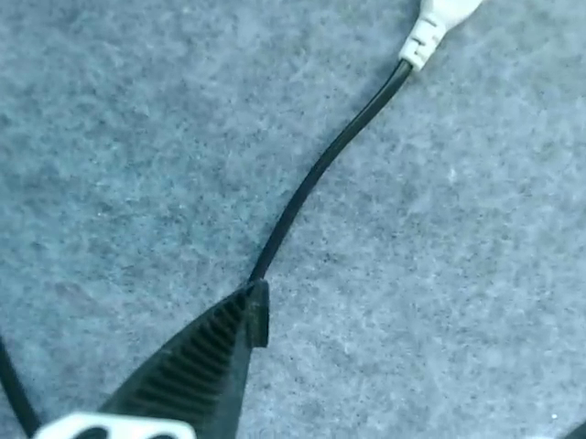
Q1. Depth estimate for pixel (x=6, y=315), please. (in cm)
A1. 13.6 cm, roughly.

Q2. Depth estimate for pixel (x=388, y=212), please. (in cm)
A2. 14.5 cm, roughly.

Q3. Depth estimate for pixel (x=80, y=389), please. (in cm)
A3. 13.9 cm, roughly.

